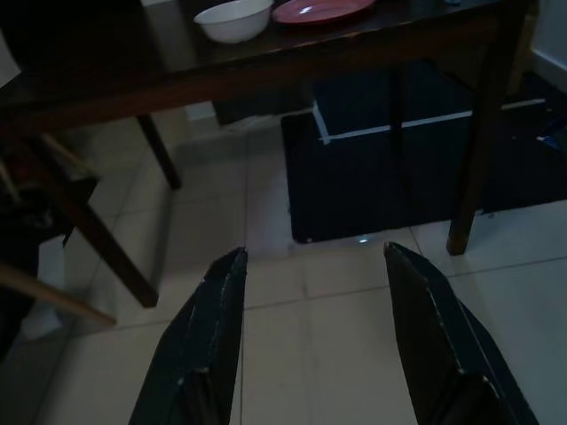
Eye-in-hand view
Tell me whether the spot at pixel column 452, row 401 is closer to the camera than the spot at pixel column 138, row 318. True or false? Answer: True.
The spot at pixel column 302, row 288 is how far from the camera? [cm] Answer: 104.3 cm.
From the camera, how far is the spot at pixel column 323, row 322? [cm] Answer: 95.3 cm.
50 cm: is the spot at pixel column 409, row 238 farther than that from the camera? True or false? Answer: True.
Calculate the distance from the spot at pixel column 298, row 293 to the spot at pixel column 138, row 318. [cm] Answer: 47.6 cm.
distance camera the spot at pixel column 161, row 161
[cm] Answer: 140.6 cm.
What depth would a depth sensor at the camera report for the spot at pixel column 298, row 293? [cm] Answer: 103.4 cm.
